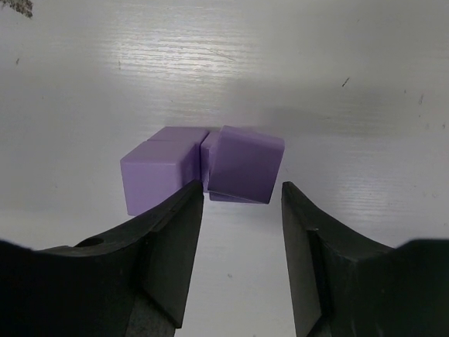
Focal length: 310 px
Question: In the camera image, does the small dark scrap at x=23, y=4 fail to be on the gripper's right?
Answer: Yes

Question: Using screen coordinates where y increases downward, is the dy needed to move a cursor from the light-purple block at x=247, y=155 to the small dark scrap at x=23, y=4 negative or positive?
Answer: Negative

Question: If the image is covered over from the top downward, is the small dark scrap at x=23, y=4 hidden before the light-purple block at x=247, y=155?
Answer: Yes

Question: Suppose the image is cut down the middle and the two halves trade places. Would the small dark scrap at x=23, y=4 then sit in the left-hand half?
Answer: No

